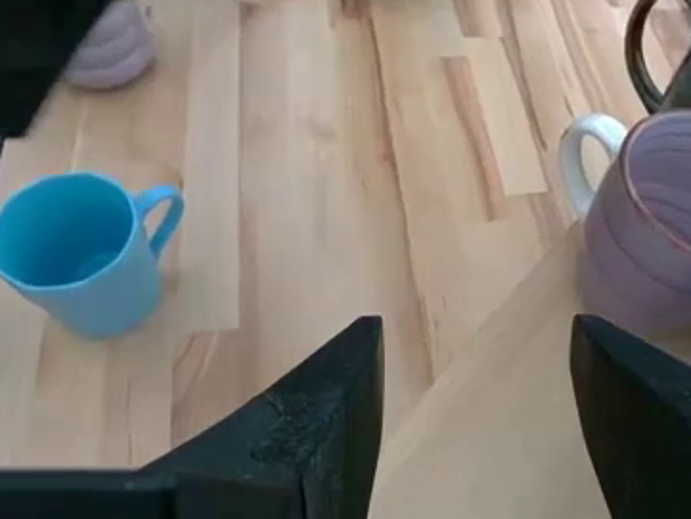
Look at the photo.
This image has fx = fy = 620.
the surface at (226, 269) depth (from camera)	507 mm
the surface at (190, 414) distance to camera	450 mm
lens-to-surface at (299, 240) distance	520 mm
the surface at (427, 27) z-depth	652 mm
